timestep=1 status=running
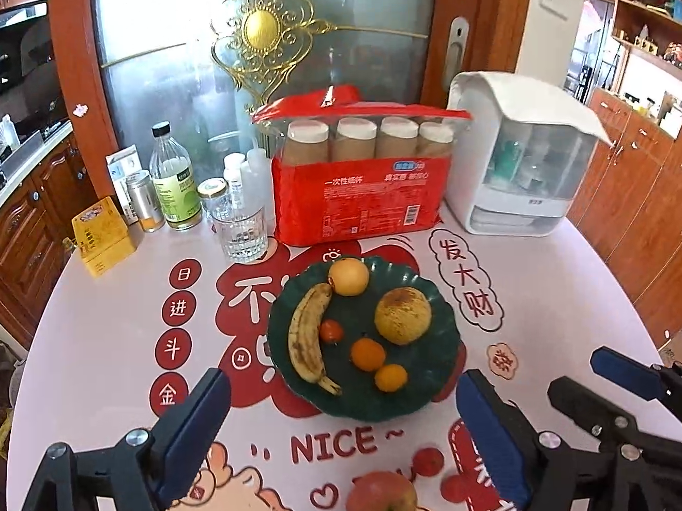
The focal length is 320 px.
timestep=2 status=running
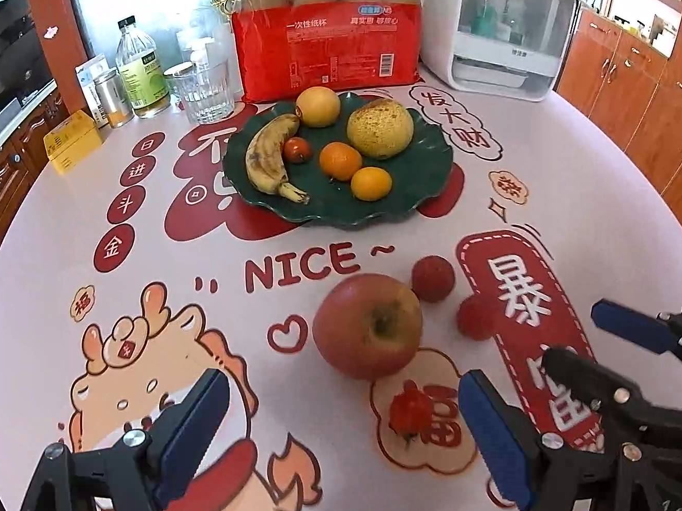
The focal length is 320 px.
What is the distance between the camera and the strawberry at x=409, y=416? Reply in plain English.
The photo places the strawberry at x=409, y=416 at a depth of 16.8 centimetres.
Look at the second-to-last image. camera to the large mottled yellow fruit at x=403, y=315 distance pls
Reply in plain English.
The camera's distance to the large mottled yellow fruit at x=403, y=315 comes out to 34.8 centimetres.
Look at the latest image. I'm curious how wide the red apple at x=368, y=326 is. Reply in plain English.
The true width of the red apple at x=368, y=326 is 5.9 centimetres.
